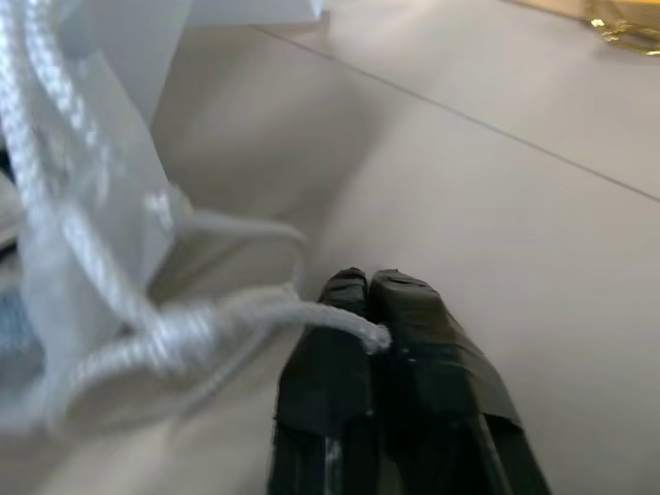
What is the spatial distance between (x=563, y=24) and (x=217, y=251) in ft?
0.699

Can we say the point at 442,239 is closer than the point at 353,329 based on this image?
No

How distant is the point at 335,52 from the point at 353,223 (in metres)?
0.111

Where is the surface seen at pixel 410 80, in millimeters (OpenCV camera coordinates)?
(38, -73, 178)

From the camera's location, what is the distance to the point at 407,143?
150mm

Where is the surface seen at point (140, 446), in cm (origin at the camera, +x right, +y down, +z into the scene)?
(-3.9, 4.2, 8.5)

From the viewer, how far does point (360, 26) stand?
0.207 meters

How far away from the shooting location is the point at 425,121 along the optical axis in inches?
6.27

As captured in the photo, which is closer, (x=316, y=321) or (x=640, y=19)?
(x=316, y=321)

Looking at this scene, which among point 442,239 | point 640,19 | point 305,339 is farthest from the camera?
point 640,19

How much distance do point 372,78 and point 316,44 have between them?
0.129 ft

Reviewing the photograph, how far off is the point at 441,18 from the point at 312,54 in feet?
0.251

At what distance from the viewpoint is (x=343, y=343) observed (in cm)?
6.2

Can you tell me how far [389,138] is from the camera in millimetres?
152

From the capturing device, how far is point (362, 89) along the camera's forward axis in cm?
17.3

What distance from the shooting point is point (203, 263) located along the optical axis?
107 mm

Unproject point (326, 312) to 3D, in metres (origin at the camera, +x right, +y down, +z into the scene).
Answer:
(0.000, 0.011, 0.066)

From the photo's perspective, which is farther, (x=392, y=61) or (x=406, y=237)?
(x=392, y=61)

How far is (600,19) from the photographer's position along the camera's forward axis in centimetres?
18.7

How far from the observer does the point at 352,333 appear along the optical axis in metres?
0.064

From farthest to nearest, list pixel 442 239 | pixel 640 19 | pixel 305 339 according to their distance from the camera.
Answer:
pixel 640 19
pixel 442 239
pixel 305 339

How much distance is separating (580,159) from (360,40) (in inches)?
4.56

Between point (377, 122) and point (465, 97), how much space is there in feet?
0.137
